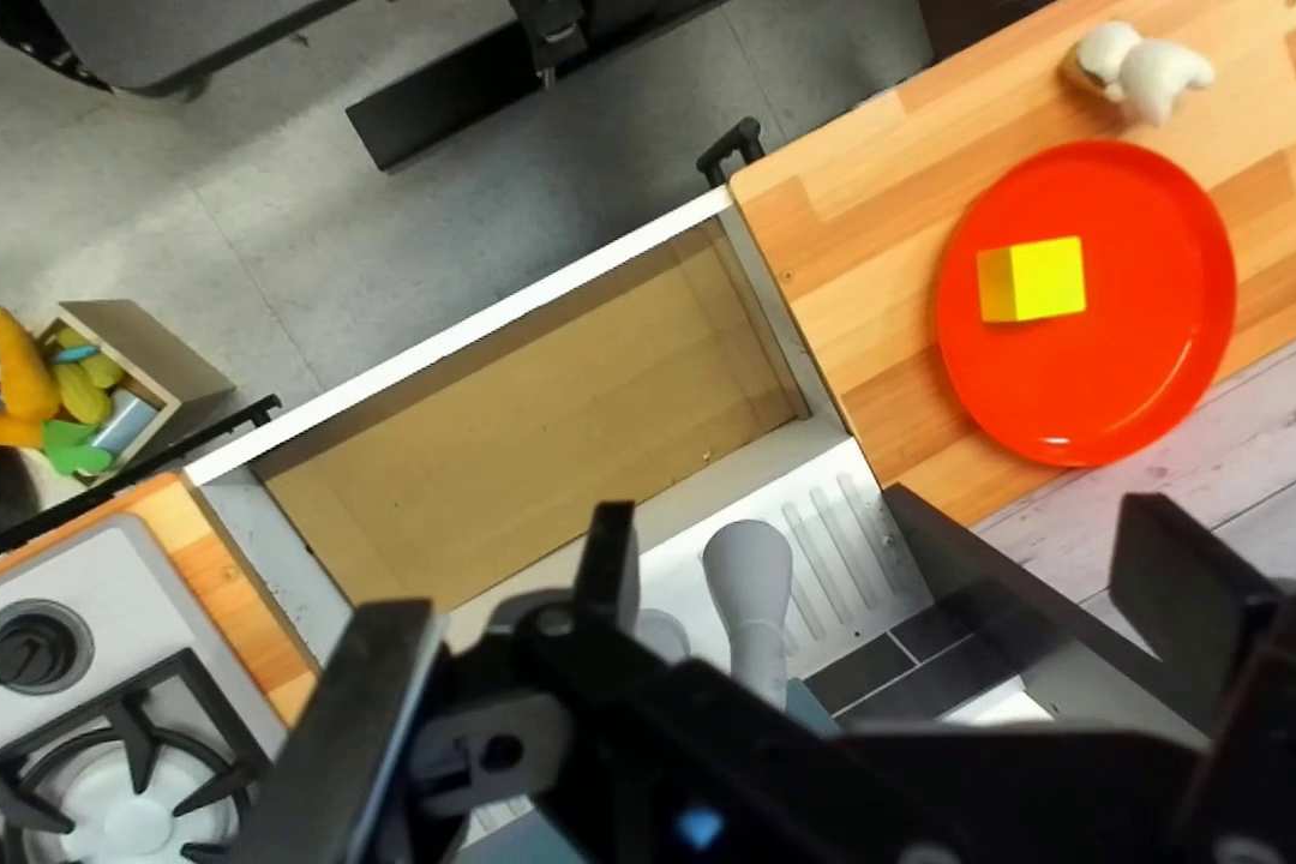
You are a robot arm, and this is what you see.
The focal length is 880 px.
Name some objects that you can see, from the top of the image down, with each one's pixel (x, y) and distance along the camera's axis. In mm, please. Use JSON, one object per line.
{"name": "white toy figurine", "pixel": [1131, 70], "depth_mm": 457}
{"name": "yellow cube", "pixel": [1039, 280], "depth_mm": 468}
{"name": "red plate", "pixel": [1098, 385], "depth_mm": 508}
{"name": "green toy vegetable", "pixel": [88, 403], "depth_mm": 837}
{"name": "green toy vegetable", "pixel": [65, 448], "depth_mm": 831}

